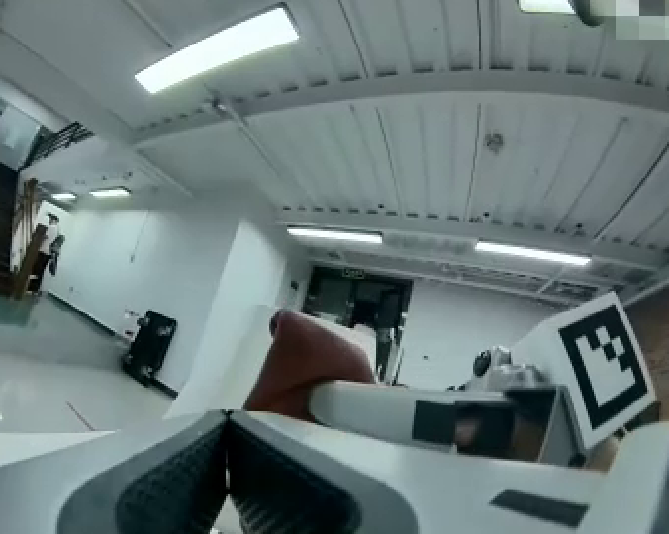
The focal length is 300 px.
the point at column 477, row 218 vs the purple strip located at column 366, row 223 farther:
purple strip not found
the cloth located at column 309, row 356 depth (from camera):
0.17 meters
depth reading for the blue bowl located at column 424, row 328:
not visible
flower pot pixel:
not in view
